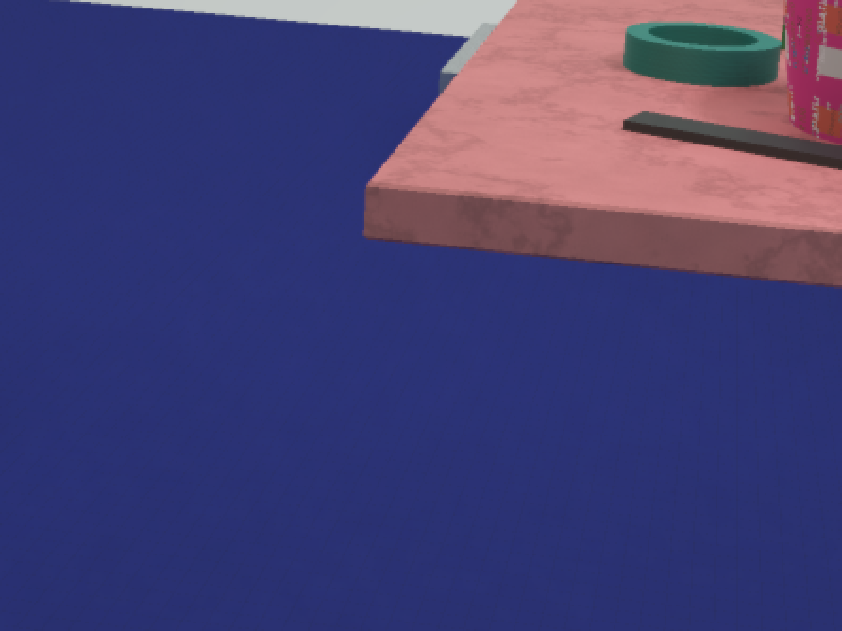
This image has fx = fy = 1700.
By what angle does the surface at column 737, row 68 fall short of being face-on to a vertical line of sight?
90 deg
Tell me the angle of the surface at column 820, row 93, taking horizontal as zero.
81 deg
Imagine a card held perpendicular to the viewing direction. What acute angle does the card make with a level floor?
70 deg
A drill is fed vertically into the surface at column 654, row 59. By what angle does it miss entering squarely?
90 deg
